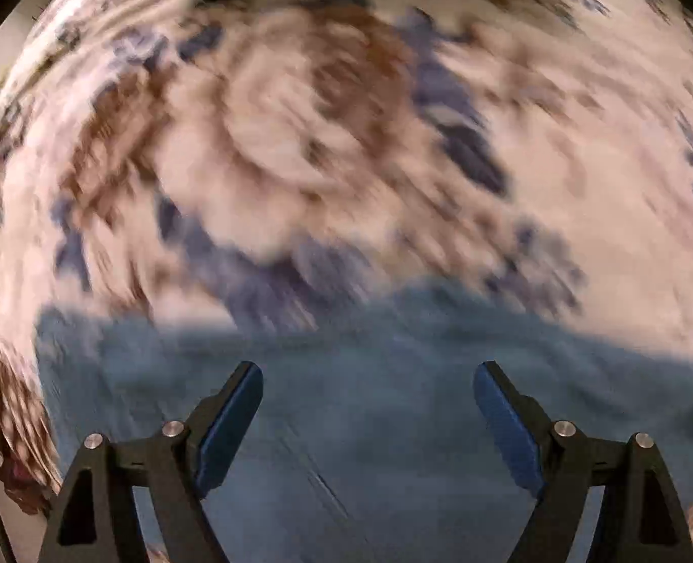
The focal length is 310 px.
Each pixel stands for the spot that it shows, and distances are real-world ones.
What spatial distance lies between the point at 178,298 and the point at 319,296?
0.301 feet

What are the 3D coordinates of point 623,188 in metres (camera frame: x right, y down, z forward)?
(0.195, -0.066, 0.147)

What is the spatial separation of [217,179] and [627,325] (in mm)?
290

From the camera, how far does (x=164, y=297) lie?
178 mm

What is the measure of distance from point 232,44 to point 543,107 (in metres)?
0.23

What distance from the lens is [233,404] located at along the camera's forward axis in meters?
0.09

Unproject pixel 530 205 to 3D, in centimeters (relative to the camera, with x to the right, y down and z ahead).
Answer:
(10.7, -4.5, 15.6)

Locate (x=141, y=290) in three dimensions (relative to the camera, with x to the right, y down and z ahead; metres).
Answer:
(-0.142, 0.007, 0.181)

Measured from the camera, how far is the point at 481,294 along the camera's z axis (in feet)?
0.53

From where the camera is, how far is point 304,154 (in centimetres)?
16.6

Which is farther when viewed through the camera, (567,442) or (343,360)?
(343,360)

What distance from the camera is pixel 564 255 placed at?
0.505 feet

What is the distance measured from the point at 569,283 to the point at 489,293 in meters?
0.06

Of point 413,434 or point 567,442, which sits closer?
point 567,442

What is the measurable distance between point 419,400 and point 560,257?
122 mm

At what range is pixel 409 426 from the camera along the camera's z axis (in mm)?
171

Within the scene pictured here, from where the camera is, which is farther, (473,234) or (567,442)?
(473,234)

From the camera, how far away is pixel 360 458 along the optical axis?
0.17 m

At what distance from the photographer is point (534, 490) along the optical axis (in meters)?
0.05

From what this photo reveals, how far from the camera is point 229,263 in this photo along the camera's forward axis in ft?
0.56

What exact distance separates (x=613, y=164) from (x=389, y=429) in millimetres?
239
